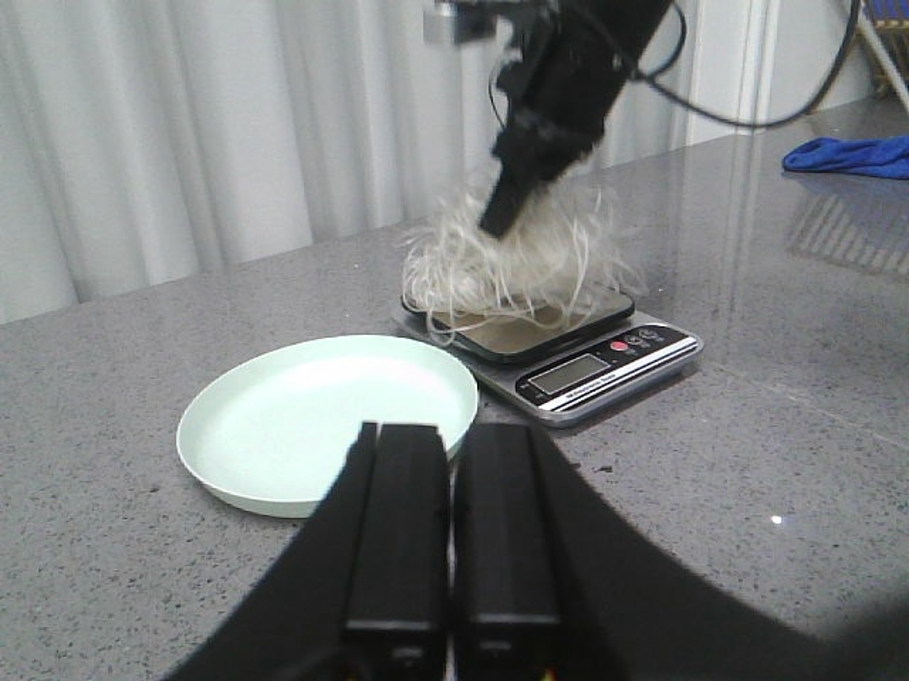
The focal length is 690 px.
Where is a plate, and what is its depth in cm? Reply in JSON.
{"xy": [320, 419], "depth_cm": 45.2}
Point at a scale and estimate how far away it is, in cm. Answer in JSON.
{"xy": [568, 362], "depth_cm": 46.0}
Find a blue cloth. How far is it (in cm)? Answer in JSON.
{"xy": [852, 152], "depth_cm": 91.2}
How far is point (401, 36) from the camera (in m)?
0.811
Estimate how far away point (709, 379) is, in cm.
47.4
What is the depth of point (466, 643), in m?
0.077
